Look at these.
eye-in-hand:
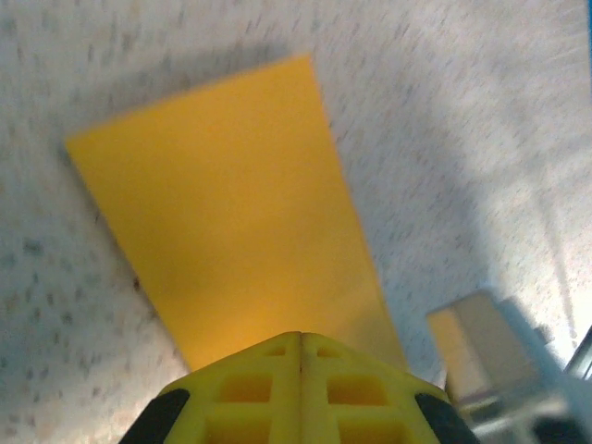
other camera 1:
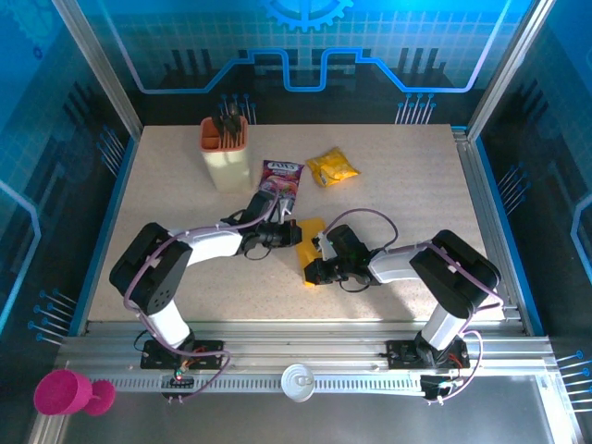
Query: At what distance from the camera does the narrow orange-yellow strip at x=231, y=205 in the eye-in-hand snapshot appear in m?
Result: About 0.13m
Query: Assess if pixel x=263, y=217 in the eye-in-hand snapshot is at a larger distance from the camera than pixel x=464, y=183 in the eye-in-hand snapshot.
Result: No
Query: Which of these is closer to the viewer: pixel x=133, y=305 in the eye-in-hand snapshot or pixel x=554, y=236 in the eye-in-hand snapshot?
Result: Pixel x=133, y=305 in the eye-in-hand snapshot
